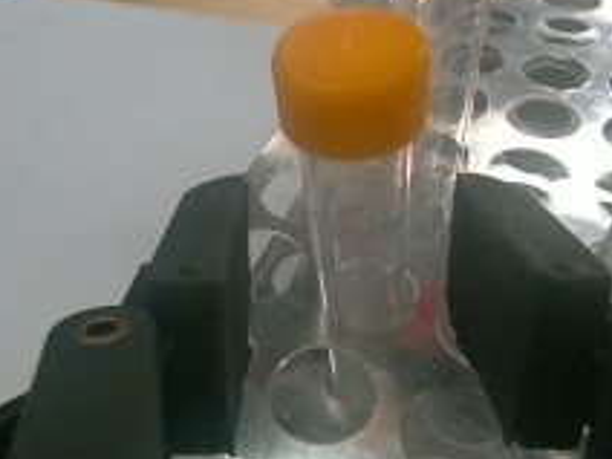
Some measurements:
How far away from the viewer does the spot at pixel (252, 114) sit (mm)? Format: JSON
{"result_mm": 291}
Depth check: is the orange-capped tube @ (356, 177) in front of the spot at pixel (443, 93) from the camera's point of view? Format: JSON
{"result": true}
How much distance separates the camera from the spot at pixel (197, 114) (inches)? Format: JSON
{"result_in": 11.5}
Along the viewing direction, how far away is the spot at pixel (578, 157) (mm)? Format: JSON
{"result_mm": 150}
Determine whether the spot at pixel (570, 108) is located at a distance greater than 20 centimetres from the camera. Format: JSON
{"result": false}
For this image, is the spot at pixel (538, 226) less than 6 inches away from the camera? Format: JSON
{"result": true}
